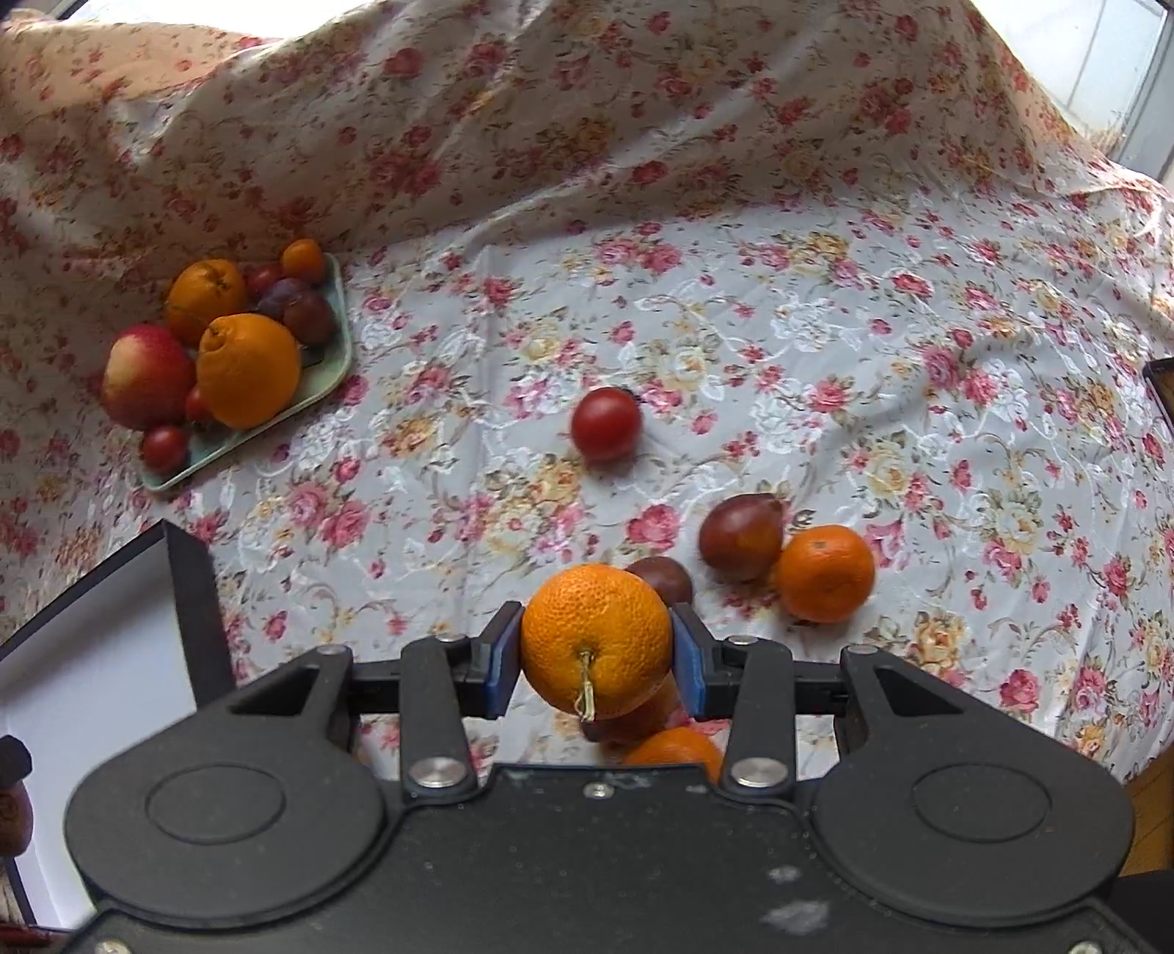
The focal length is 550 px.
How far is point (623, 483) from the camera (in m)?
0.254
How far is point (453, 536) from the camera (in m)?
0.250
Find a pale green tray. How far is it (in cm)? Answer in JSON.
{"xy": [323, 365], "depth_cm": 30.5}
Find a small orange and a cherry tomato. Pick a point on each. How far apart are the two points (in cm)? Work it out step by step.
Small orange: pixel (825, 571), depth ≈ 19.7 cm
Cherry tomato: pixel (605, 422), depth ≈ 24.2 cm
Gap in the image plane ≈ 10.4 cm
Depth gap = 24.2 − 19.7 = 4.5 cm
Total distance = √(gap in the image plane² + depth gap²) = √(10.4² + 4.5²) = 11.3 cm
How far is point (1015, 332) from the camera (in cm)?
26.8
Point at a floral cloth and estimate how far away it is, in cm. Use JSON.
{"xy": [870, 293], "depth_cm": 29.7}
